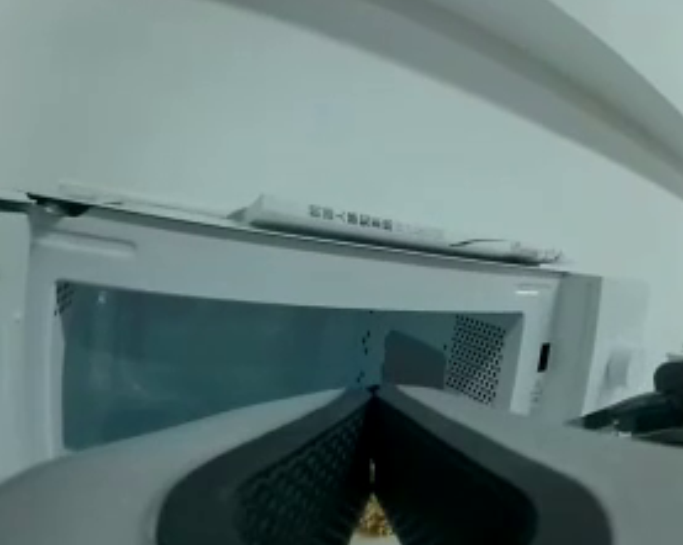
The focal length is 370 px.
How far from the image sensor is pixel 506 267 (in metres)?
0.24

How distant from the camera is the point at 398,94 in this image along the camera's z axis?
0.56m

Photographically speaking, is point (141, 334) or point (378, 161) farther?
point (378, 161)

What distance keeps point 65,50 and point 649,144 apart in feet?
4.88

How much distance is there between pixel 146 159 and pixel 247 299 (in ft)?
1.21

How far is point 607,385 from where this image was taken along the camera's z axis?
0.26m

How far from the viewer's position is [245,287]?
174mm

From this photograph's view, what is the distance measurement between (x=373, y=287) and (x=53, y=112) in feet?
1.54

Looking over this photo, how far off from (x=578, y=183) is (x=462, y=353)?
707 mm

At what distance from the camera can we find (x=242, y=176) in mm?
489

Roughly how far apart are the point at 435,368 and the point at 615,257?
0.85 meters

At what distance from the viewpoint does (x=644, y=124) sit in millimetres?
851

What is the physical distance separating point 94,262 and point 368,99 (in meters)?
0.50

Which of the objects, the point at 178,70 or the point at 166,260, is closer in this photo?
the point at 166,260

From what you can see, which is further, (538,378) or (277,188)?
(277,188)

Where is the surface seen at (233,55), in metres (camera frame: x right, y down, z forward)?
(-0.159, -0.297, 0.458)

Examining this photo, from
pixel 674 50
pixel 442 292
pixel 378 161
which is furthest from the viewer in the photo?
pixel 674 50

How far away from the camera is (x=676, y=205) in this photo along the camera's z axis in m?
1.04

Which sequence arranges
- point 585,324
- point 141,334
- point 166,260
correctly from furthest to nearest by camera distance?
1. point 141,334
2. point 585,324
3. point 166,260

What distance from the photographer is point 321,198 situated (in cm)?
53.5

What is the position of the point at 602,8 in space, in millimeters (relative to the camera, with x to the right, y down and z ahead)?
(540, -535, 536)

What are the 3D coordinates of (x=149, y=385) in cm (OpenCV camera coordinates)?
(-21.8, 13.3, 40.8)

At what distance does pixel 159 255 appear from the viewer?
0.513 feet
